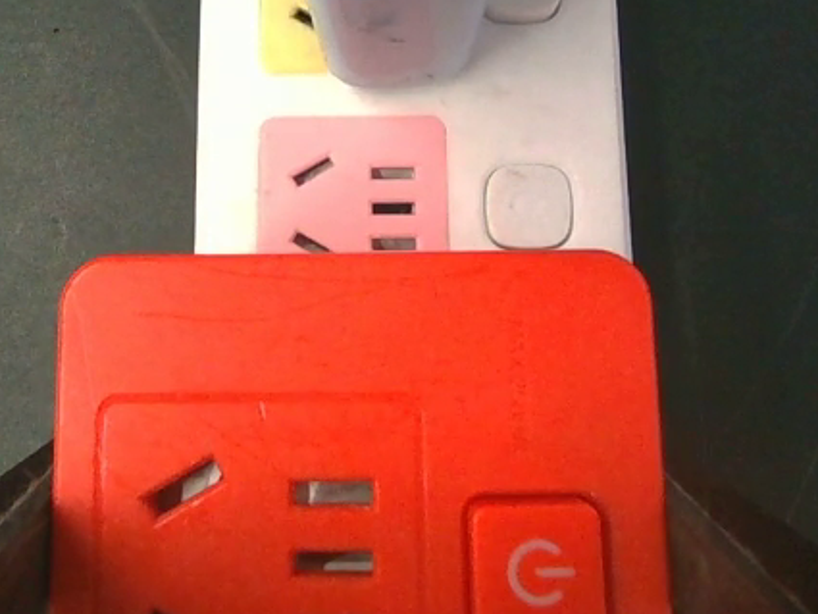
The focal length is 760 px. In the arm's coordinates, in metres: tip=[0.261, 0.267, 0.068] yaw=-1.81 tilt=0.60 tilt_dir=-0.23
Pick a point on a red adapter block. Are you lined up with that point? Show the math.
Red adapter block: at (360, 459)
Where the gripper would land if lowered vertically: (356, 464)
Gap right in the picture: about 0.001 m
Gap up in the picture: about 0.006 m
Picture right, in the arm's axes = (cos(yaw), sin(yaw)) = (cos(-1.81), sin(-1.81)) = (-0.237, -0.972)
Picture up, in the arm's axes = (-sin(yaw), cos(yaw)) = (0.972, -0.237)
Move = gap right * picture right + gap up * picture up = 0.001 * (-0.237, -0.972) + 0.006 * (0.972, -0.237) = (0.006, -0.002) m
New position = tip + move = (0.261, 0.267) + (0.006, -0.002) = (0.267, 0.265) m
Length of the move = sqrt(0.006^2 + (-0.002)^2) = 0.006 m
Lined up (within 0.02 m)? 0.006 < 0.02, so yes
